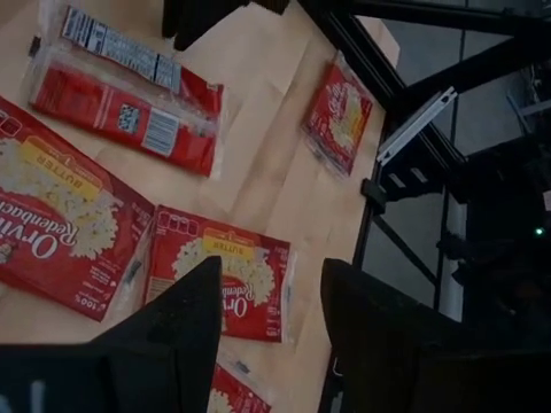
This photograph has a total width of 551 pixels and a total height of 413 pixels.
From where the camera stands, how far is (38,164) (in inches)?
9.87

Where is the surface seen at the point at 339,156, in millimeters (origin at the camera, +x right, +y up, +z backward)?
(84, 67, -511)

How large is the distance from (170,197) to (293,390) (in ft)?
0.79

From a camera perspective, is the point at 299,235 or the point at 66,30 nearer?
the point at 66,30

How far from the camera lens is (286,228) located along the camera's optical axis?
1.417 ft

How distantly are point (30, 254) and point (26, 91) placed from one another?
0.13m

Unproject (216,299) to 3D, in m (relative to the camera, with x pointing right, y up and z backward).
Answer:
(-0.015, -0.023, -0.089)

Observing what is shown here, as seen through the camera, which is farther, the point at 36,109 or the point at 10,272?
the point at 36,109

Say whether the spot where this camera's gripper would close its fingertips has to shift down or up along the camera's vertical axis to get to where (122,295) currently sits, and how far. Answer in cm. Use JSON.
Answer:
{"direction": "down", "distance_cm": 5.1}

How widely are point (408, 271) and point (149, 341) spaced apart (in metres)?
2.26

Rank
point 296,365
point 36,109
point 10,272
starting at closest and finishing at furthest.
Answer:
point 10,272, point 36,109, point 296,365

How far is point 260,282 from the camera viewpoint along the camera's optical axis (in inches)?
14.98

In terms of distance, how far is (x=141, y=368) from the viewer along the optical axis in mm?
43

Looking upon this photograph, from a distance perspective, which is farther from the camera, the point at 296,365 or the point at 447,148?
the point at 447,148

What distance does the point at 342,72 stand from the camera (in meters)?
0.56

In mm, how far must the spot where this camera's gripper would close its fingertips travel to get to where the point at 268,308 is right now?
284

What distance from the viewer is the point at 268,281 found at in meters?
0.39

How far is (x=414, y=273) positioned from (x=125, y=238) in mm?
2161

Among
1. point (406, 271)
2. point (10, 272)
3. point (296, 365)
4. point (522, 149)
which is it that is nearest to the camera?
point (10, 272)

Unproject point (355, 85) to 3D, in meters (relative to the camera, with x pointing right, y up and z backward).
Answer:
(0.119, 0.183, -0.574)

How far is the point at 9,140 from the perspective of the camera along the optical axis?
24.1 centimetres

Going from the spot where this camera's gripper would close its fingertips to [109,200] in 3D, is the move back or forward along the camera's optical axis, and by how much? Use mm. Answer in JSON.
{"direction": "forward", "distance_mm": 174}

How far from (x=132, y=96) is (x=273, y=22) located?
0.853 feet

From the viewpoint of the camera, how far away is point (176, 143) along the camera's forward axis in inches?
13.43

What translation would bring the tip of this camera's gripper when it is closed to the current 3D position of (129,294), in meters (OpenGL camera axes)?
(-0.118, -0.051, -0.180)

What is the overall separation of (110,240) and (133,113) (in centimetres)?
11.6

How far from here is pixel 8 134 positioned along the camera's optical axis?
0.792ft
